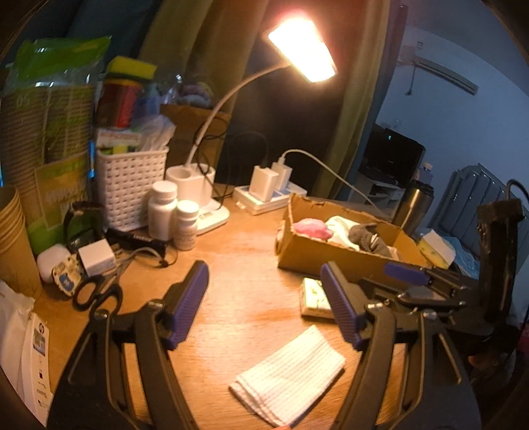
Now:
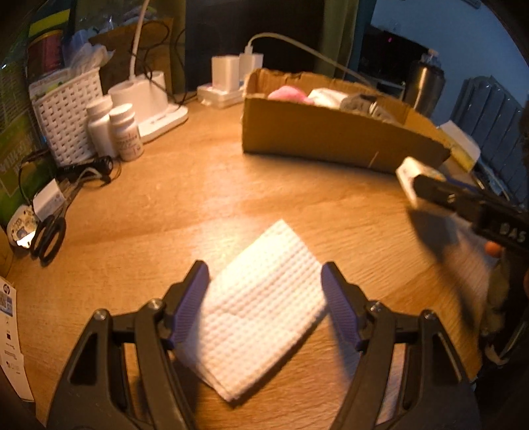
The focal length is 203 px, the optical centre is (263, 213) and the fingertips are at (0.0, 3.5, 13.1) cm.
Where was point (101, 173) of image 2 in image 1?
[159, 255]
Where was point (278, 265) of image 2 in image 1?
[312, 351]
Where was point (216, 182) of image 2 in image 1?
[261, 290]
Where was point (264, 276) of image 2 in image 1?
[304, 358]
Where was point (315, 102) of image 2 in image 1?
[332, 231]
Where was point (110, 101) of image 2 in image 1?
[176, 191]
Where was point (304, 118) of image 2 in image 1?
[325, 252]
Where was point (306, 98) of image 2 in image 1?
[326, 226]
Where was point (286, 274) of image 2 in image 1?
[315, 356]
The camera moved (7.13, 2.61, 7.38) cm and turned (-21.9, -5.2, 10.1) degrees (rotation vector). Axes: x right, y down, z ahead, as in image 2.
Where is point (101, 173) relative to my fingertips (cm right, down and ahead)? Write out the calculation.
Same point in image 1: (159, 255)
Lens distortion: too large to triangulate
Estimated depth ≈ 16.4 cm
Right of the camera ≈ -17.4 cm
Down from the camera ≈ -4.3 cm
From the fingertips = (right, down, depth) - fingertips = (-17.4, -4.3, 16.4) - (0.0, 3.5, 13.1) = (-17.4, -7.8, 3.3) cm
Is that point where the fingertips would close? no
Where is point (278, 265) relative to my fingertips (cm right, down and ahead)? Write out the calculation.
Same point in image 1: (312, 351)
Lens distortion: too large to triangulate
Estimated depth ≈ 11.9 cm
Right of the camera = (x - centre x) · depth / focal length = (278 - 263) · 11.9 / 203 = 0.9 cm
Down from the camera = (y - centre y) · depth / focal length = (265 - 213) · 11.9 / 203 = 3.0 cm
From the fingertips = (right, down, depth) - fingertips = (0.9, 3.0, 11.9) - (0.0, 3.5, 13.1) = (0.9, -0.5, -1.2) cm
Is that point where the fingertips would close? yes
